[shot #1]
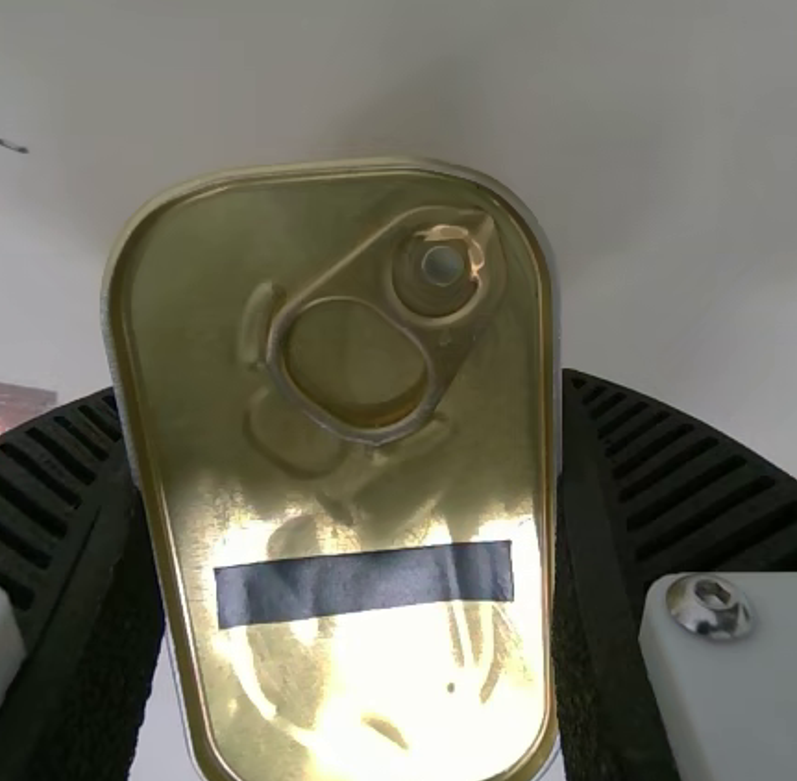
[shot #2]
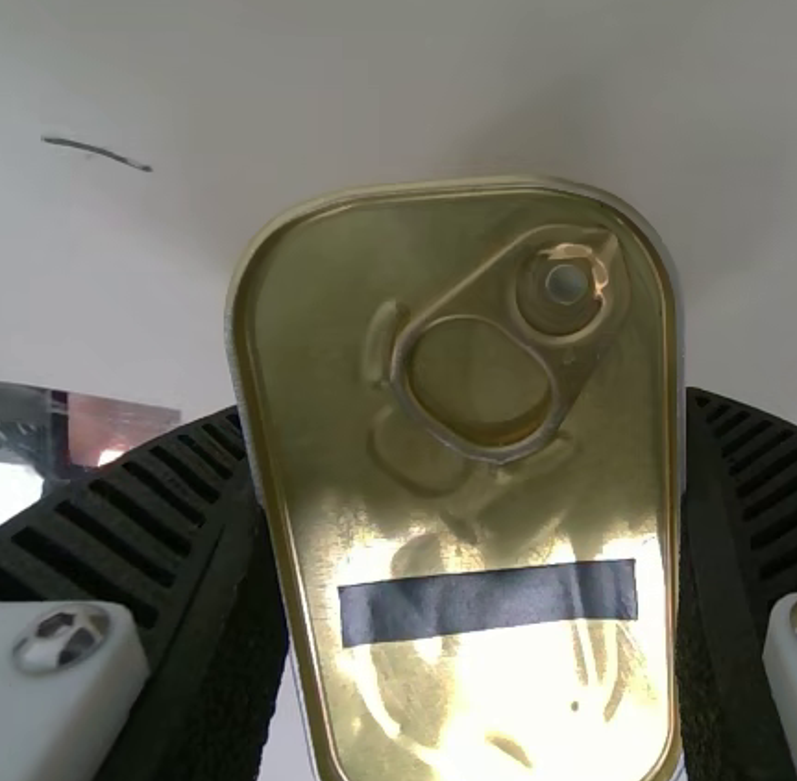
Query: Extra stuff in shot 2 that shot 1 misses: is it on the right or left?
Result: Left.
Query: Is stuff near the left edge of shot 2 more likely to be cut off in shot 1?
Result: Yes.
